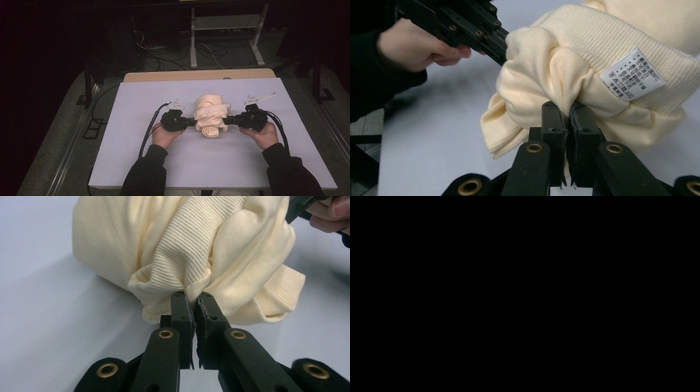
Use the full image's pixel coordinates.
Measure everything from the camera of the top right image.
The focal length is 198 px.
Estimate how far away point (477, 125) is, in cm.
24.4
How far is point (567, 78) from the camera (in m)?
0.084
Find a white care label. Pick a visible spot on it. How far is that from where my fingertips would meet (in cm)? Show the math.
Where the fingertips would meet: pixel (557, 112), depth ≈ 11.2 cm
White care label: pixel (632, 75), depth ≈ 7.9 cm
Forward = object depth - fingertip depth = 7.9 - 11.2 = -3.3 cm
Right of the fingertips ≈ 2.7 cm
Down from the fingertips ≈ -1.7 cm
Straight-line distance = √(forward² + right² + down²) = √((-3.3)² + 2.7² + (-1.7)²) = 4.6 cm
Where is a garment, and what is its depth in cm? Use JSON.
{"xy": [604, 51], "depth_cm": 8.3}
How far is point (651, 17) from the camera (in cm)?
8.8
